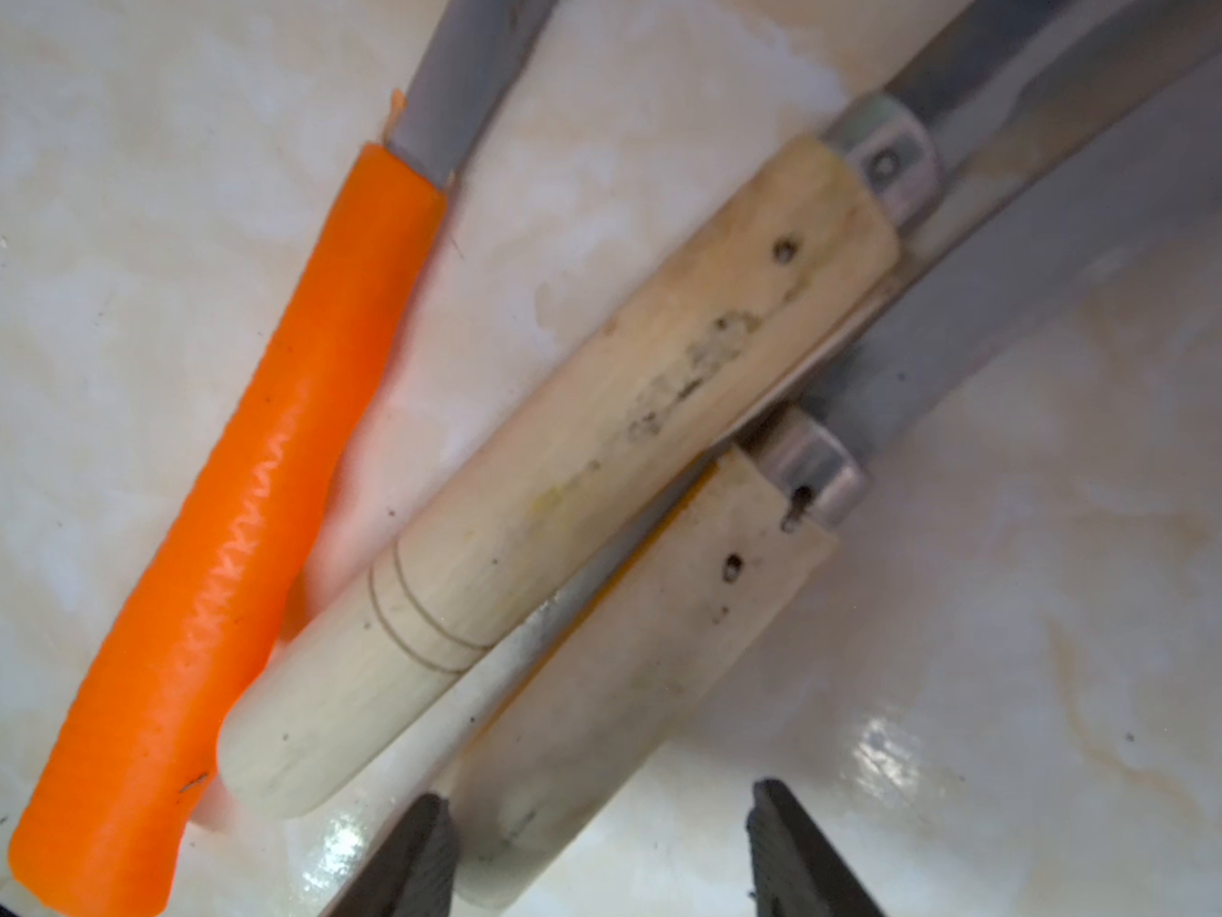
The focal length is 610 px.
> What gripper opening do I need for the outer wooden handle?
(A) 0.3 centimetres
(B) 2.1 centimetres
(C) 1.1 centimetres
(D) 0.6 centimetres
B
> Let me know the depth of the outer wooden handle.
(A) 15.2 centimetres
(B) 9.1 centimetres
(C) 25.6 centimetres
B
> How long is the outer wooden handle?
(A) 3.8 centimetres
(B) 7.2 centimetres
B
